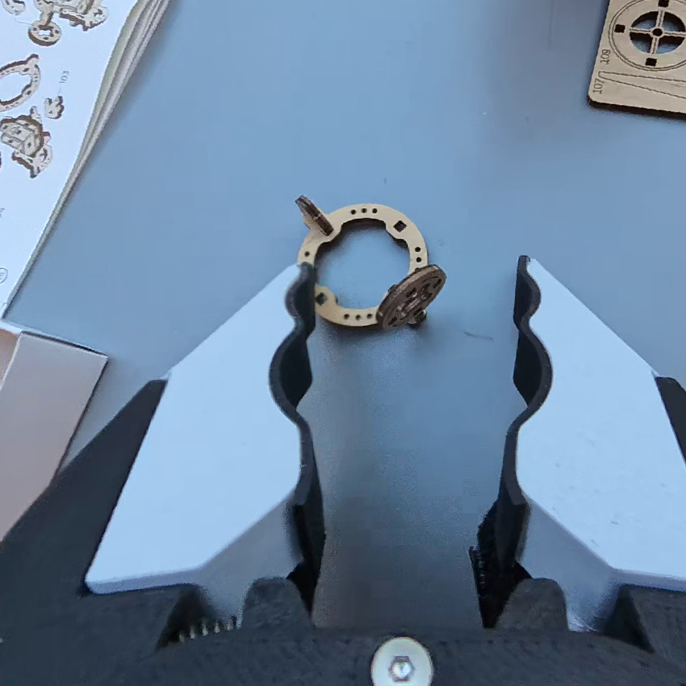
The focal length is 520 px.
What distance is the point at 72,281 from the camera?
0.637ft

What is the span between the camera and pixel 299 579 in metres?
0.145

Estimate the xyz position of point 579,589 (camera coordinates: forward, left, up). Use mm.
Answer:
(64, -31, -31)

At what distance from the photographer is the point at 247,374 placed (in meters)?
0.097

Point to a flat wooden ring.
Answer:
(368, 272)

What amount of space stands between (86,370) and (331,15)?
15.3 cm

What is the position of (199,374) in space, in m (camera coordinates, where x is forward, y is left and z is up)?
(0.099, 0.025, -0.005)

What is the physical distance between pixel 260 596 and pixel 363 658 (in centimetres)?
1.5

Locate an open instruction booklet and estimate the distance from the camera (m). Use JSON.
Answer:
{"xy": [2, 16], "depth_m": 0.224}

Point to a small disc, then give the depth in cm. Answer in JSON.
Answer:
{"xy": [412, 295], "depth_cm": 13.2}

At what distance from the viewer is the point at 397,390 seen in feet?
0.494

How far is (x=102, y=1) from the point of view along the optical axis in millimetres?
209

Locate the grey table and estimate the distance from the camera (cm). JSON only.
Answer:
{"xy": [468, 95], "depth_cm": 16.6}

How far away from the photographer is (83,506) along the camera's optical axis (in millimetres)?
78

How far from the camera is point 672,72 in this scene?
0.144m

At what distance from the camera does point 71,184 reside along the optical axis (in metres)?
0.205
